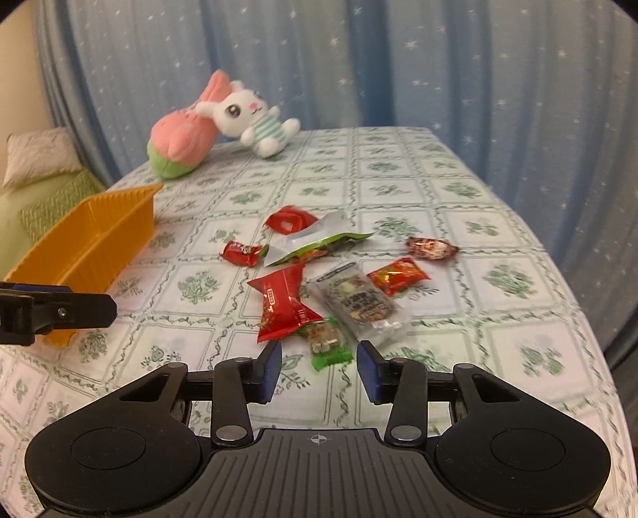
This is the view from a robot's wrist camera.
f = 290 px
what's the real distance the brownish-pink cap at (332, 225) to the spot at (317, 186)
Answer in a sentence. No brownish-pink cap in view, so I can't say.
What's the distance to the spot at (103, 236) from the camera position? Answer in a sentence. The distance between the lens and the spot at (103, 236) is 26.8 centimeters.
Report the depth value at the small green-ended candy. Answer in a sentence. The camera's distance to the small green-ended candy comes out to 19.9 centimeters.
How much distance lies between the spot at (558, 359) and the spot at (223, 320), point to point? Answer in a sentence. The spot at (223, 320) lies at a distance from the spot at (558, 359) of about 27.6 centimeters.
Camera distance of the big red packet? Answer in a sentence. Looking through the camera, the big red packet is about 21.5 centimeters away.
